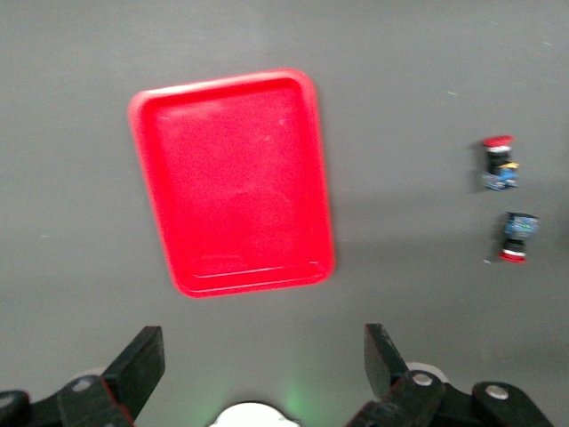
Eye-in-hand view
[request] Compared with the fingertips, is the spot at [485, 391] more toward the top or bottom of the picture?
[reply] Bottom.
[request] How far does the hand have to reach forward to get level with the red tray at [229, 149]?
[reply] Around 37.9 centimeters.
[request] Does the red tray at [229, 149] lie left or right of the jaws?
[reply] Left.
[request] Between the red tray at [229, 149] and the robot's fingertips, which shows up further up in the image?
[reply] The red tray at [229, 149].
